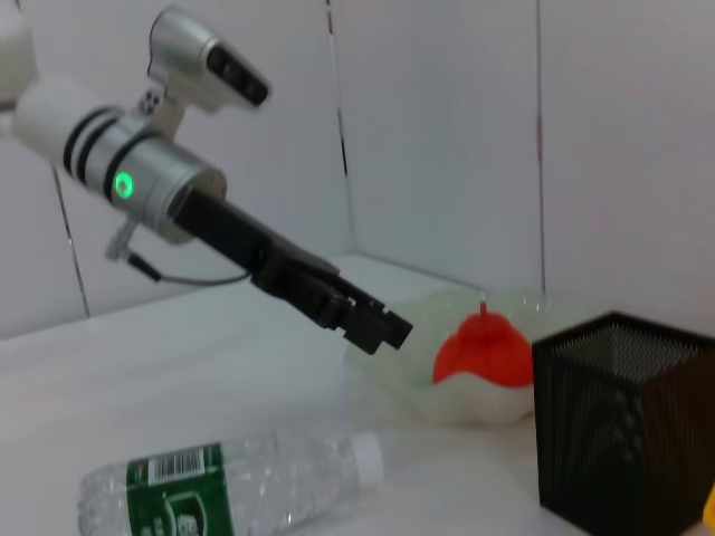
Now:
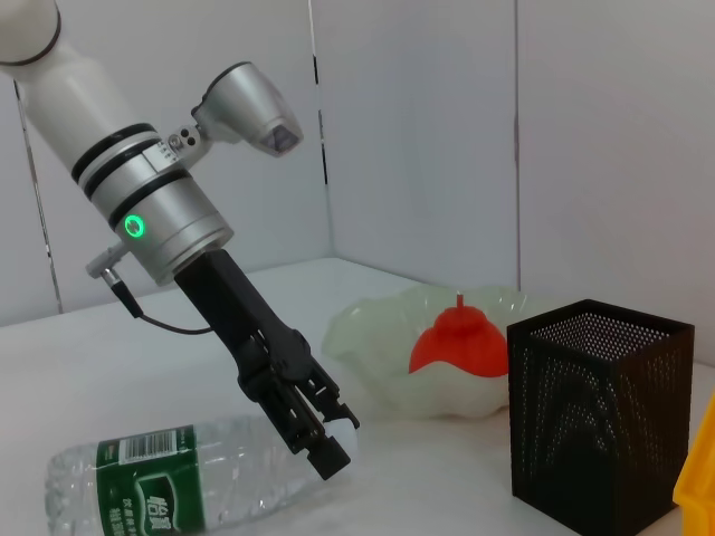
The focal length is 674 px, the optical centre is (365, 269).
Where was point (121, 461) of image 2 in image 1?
[150, 481]
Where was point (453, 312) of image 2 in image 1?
[476, 319]
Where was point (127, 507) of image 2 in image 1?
[158, 526]
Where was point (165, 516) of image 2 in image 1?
[196, 533]
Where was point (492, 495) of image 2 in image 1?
[519, 507]
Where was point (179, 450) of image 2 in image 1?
[207, 469]
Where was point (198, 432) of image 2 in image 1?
[225, 450]
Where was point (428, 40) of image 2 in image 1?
[446, 36]
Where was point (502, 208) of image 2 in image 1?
[524, 206]
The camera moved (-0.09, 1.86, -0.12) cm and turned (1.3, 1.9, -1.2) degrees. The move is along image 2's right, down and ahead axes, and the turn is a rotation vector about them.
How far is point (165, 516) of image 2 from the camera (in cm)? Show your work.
Match in image 1: (196, 533)
Lens distortion: small
Corrected for the turn = (196, 533) rotated by (-1.3, -1.9, 1.2) degrees = (165, 549)
Parallax in y = 549 - 516 = 33 px
Pixels from centre = 549 - 269 = 280 px
Depth = (focal length · move down - pixels from centre · move ahead) / parallax = (674 · 1.86 - 280 · (-0.12)) / 33 = (1253.64 - (-33.6)) / 33 = 1287.24 / 33 = 39.0 cm
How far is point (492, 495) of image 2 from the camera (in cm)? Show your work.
Match in image 1: (519, 507)
Lens distortion: small
Corrected for the turn = (519, 507) rotated by (-1.3, -1.9, 1.2) degrees = (492, 526)
Parallax in y = 526 - 495 = 31 px
Pixels from centre = 526 - 269 = 257 px
Depth = (focal length · move down - pixels from centre · move ahead) / parallax = (674 · 1.86 - 257 · (-0.12)) / 31 = (1253.64 - (-30.84)) / 31 = 1284.48 / 31 = 41.4 cm
